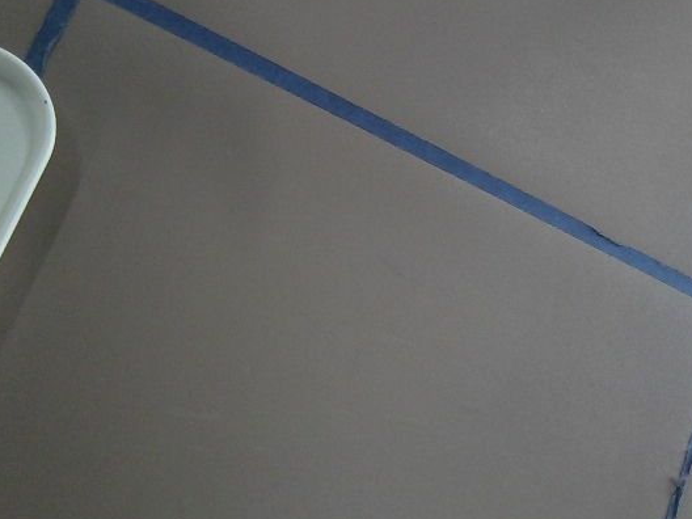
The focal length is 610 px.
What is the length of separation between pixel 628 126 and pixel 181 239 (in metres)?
0.26

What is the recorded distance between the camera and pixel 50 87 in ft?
0.89

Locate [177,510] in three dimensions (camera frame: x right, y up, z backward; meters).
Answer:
(-0.077, -0.115, -0.279)

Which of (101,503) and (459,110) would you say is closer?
(101,503)

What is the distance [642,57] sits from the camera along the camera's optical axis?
1.154 ft

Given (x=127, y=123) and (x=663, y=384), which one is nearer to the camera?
(x=127, y=123)

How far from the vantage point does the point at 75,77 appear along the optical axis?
0.27m

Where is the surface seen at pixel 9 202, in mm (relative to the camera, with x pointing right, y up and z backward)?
(-142, 24, -258)

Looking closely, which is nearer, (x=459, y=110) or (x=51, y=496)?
(x=51, y=496)

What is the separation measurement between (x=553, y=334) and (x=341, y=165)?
0.15 metres

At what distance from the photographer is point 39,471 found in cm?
26.5

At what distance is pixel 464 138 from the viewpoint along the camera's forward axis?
1.054 feet

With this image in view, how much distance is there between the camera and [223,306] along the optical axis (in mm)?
287

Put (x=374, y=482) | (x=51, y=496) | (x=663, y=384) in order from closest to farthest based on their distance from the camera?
(x=51, y=496) → (x=374, y=482) → (x=663, y=384)

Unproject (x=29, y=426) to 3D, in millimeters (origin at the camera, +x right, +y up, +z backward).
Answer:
(-137, -72, -265)

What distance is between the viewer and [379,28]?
1.019ft

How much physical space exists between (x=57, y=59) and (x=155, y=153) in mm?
58

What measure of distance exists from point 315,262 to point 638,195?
0.19m

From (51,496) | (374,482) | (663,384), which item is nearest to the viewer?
(51,496)

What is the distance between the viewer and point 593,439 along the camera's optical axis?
337mm

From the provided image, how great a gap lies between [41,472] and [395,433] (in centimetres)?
16.2

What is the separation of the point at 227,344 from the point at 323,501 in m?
0.09

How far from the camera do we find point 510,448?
32.3cm
